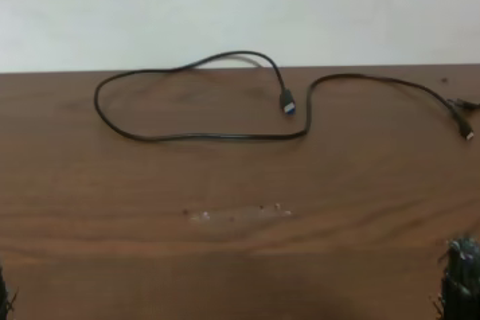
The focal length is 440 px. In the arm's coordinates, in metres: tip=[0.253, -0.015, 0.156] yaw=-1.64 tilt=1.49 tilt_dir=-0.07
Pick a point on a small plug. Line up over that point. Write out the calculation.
Small plug: pixel (288, 102)
Spot straight below the gripper: below the picture
Error right in the picture: about 0.077 m
Error up in the picture: about 0.401 m
Picture right, in the arm's axes = (cos(yaw), sin(yaw)) = (cos(-1.64), sin(-1.64)) = (-0.069, -0.998)
Picture up, in the arm's axes = (-sin(yaw), cos(yaw)) = (0.998, -0.069)
Move = error right * picture right + error up * picture up = 0.077 * (-0.069, -0.998) + 0.401 * (0.998, -0.069) = (0.395, -0.105) m
Target = tip + move = (0.253, -0.015) + (0.395, -0.105) = (0.648, -0.120) m
Distance to move = sqrt(0.395^2 + (-0.105)^2) = 0.409 m
Lined up already (within 0.02 m)? 0.409 >= 0.02, so no
